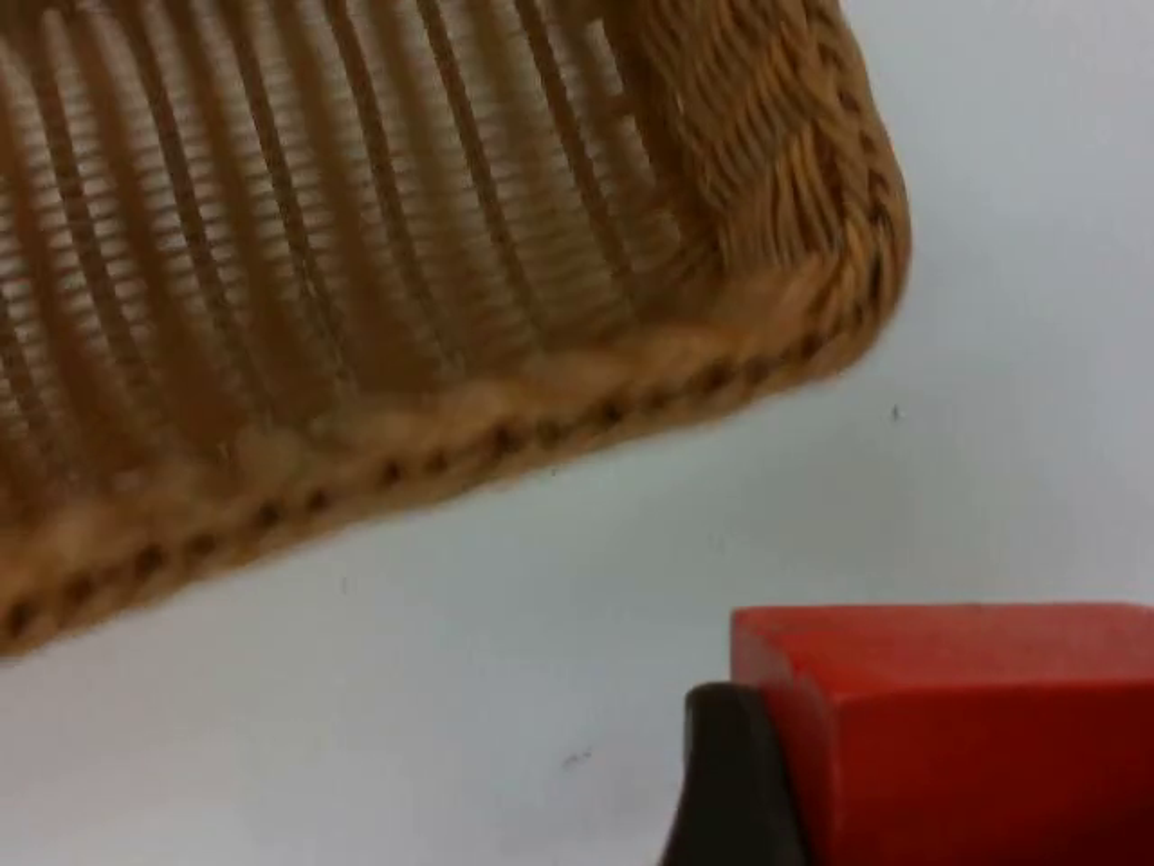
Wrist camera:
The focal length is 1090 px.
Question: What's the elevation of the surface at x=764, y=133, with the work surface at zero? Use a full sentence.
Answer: Relative to the work surface, the height of the surface at x=764, y=133 is 6.0 centimetres.

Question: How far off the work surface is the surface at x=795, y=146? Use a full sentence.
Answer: Relative to the work surface, the height of the surface at x=795, y=146 is 7.0 centimetres.

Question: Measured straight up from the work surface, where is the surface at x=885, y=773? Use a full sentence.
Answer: Relative to the work surface, the height of the surface at x=885, y=773 is 31.1 centimetres.

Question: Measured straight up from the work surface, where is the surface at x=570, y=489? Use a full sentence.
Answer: The surface at x=570, y=489 is 0.0 centimetres above the work surface.

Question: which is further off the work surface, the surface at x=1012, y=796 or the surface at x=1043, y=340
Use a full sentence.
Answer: The one that's higher is the surface at x=1012, y=796.

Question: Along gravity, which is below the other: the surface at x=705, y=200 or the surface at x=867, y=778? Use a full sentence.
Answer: The one that's lower is the surface at x=705, y=200.

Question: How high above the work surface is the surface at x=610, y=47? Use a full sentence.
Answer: Relative to the work surface, the height of the surface at x=610, y=47 is 2.6 centimetres.

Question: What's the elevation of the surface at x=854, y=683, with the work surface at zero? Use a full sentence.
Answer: Measured up from the work surface, the surface at x=854, y=683 is at 31.1 centimetres.

